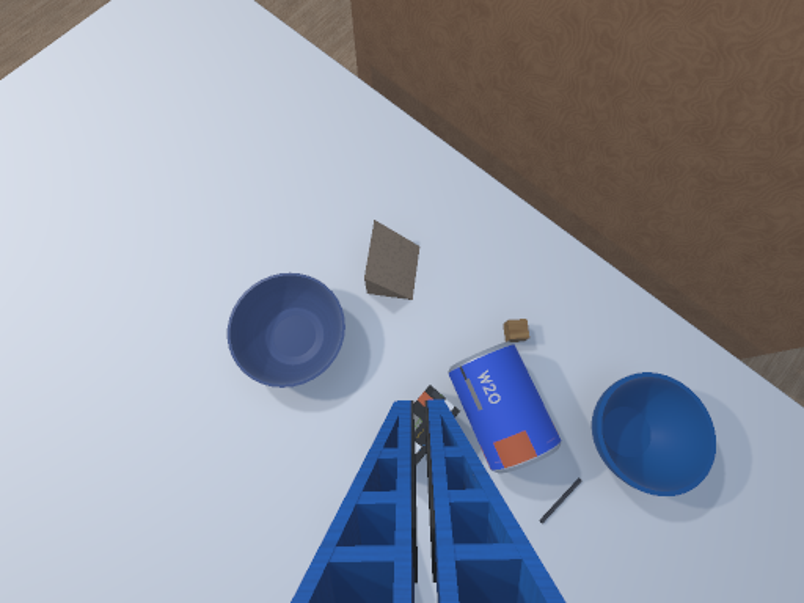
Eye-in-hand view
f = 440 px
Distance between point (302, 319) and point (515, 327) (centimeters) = 23.7
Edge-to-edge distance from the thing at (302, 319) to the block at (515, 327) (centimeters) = 17.7
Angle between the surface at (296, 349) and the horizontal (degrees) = 0
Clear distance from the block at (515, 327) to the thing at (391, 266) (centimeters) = 10.7
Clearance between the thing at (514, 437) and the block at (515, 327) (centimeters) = 1.1
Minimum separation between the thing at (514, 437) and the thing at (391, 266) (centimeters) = 9.1
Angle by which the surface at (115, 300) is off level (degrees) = 0
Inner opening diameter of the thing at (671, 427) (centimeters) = 10.4
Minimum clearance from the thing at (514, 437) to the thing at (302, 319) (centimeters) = 11.2
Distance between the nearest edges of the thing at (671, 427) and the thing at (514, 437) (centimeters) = 3.2
